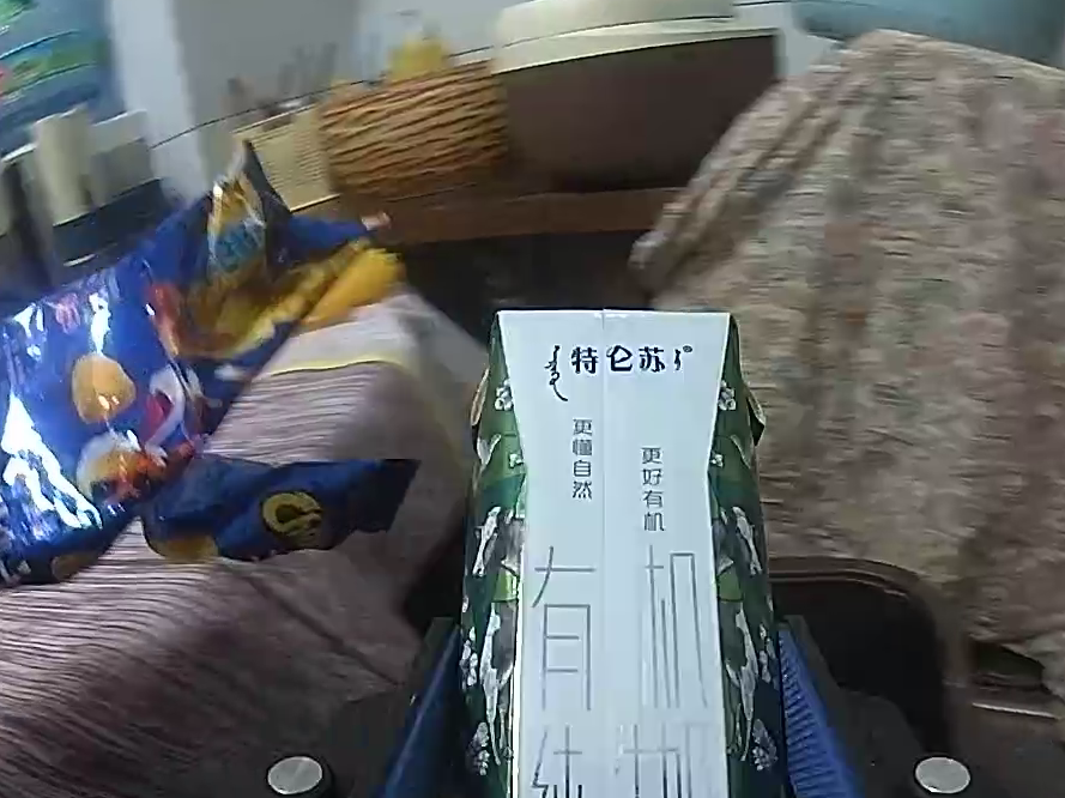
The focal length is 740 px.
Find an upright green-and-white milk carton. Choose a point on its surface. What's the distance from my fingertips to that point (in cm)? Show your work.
Where the fingertips would meet: pixel (624, 649), depth ≈ 12.9 cm
Upright green-and-white milk carton: pixel (623, 669), depth ≈ 10.4 cm
Ahead = object depth - fingertip depth = 10.4 - 12.9 = -2.5 cm
Right of the fingertips ≈ 0.0 cm
Down from the fingertips ≈ -0.4 cm
Distance = √(ahead² + right² + down²) = √((-2.5)² + 0.0² + (-0.4)²) = 2.5 cm
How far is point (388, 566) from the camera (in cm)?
31.7
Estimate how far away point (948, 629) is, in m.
0.349
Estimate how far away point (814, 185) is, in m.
0.547
